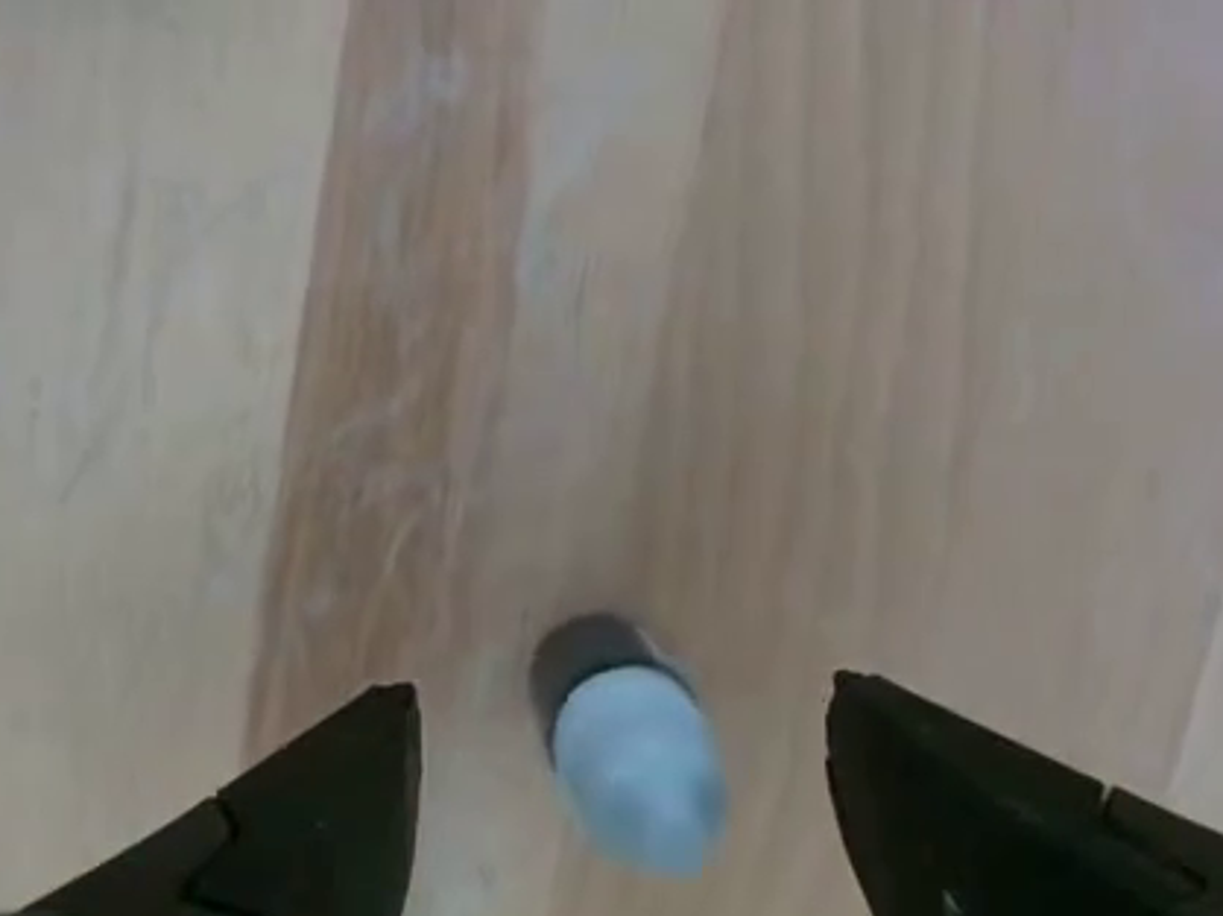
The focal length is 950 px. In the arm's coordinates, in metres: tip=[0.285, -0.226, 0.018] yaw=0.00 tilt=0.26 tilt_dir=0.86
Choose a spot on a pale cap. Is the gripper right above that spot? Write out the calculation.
Pale cap: pixel (627, 753)
Going straight down, the gripper lands at: (616, 702)
Offset right in the picture ≈ -0.003 m
Offset up in the picture ≈ 0.001 m
Picture right, in the arm's axes = (cos(yaw), sin(yaw)) = (cos(0.00), sin(0.00)) = (1.000, 0.000)
Picture up, in the arm's axes = (-sin(yaw), cos(yaw)) = (0.000, 1.000)
Move = offset right × picture right + offset up × picture up = -0.003 × (1.000, 0.000) + 0.001 × (0.000, 1.000) = (-0.003, 0.001) m
New position = tip + move = (0.285, -0.226) + (-0.003, 0.001) = (0.282, -0.225) m
Distance to move = √((-0.003)² + 0.001²) = 0.003 m
Lined up (within 0.02 m)? 0.003 < 0.02, so yes
